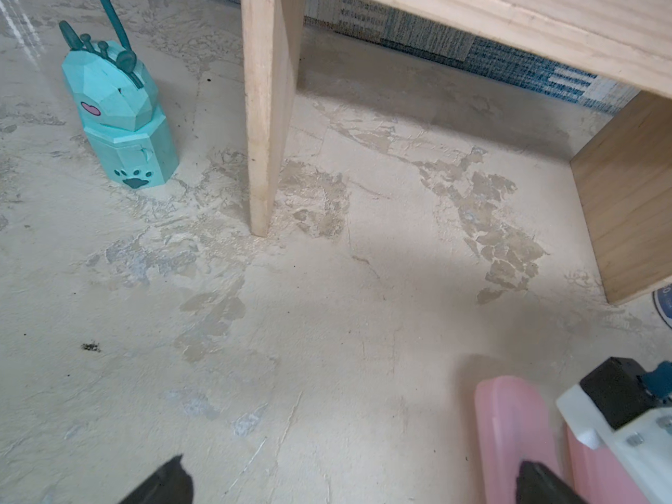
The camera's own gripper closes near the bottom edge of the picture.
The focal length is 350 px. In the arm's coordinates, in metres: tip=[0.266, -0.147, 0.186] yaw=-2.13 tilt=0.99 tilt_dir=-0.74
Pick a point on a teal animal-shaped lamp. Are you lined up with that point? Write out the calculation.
Teal animal-shaped lamp: at (111, 85)
Going straight down, the gripper lands at: (293, 481)
Gap right in the image ≈ -0.148 m
Gap up in the image ≈ 0.222 m
Image right, in the arm's axes = (cos(yaw), sin(yaw)) = (cos(-2.13), sin(-2.13)) = (-0.531, -0.848)
Image up, in the arm's axes = (-sin(yaw), cos(yaw)) = (0.848, -0.531)
Move = gap right × image right + gap up × image up = -0.148 × (-0.531, -0.848) + 0.222 × (0.848, -0.531) = (0.267, 0.008) m
New position = tip + move = (0.266, -0.147) + (0.267, 0.008) = (0.533, -0.139) m
Distance to move = √(0.267² + 0.008²) = 0.267 m
Lined up (within 0.02 m)? 0.267 ≥ 0.02, so no
